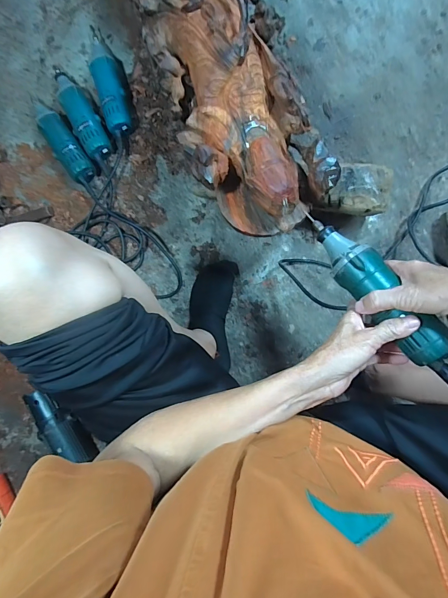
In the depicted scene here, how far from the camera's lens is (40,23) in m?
0.75

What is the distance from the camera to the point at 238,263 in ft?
2.23

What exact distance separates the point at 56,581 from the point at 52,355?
18.0 cm

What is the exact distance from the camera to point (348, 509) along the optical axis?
11.34 inches

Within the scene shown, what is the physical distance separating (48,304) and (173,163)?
49.1 cm

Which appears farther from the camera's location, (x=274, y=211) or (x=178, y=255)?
(x=178, y=255)

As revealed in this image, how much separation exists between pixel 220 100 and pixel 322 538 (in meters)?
0.51

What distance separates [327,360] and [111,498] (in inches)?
9.12

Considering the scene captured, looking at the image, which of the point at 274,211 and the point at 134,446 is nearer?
the point at 134,446

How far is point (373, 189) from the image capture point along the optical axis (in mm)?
542

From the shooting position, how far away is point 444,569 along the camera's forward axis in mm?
221

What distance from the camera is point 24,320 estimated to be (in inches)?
11.39

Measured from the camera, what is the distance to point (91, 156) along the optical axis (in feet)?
2.23

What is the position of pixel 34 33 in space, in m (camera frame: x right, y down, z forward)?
(-0.422, -0.592, 0.753)

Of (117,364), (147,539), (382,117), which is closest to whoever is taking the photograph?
(147,539)

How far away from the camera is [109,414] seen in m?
0.37

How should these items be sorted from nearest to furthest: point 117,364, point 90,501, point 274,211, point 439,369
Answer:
point 90,501, point 117,364, point 439,369, point 274,211

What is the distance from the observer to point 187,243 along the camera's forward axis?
27.34 inches

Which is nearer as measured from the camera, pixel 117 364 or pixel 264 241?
pixel 117 364

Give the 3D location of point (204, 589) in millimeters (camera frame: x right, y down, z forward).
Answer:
(-10, 153, 179)

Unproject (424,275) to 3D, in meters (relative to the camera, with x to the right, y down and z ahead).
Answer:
(0.208, -0.024, 0.351)

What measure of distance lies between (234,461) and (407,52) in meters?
0.77

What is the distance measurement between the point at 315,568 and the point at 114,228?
2.134ft
